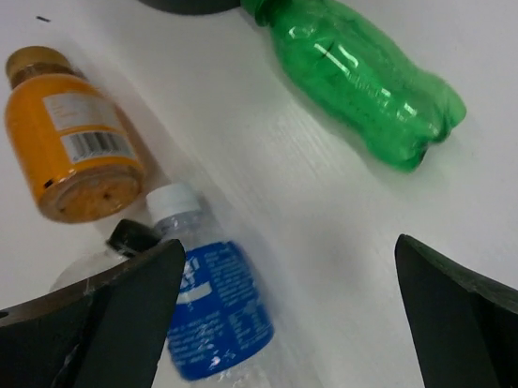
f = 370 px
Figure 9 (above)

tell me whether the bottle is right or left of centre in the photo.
right
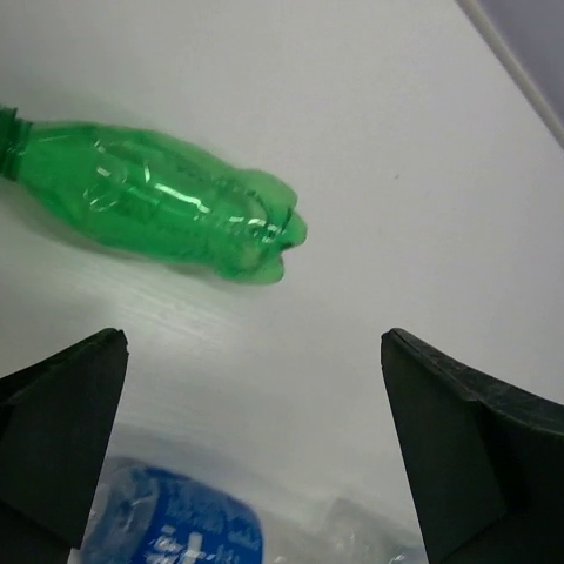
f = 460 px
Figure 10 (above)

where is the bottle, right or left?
left
